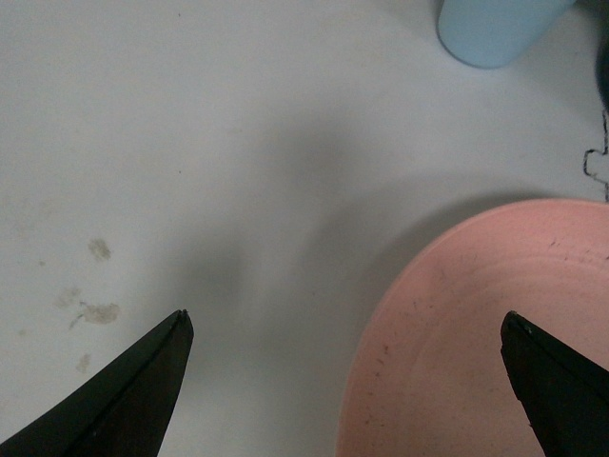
Would pulling the light blue cup seen at [485, 33] to the right bring it closer to the centre of the photo?
1: yes 2: no
Answer: 2
Of two statements, 'the light blue cup seen at [485, 33] is left of the centre' and 'the light blue cup seen at [485, 33] is right of the centre', which is false, the first or the second?
1: the first 2: the second
Answer: 1
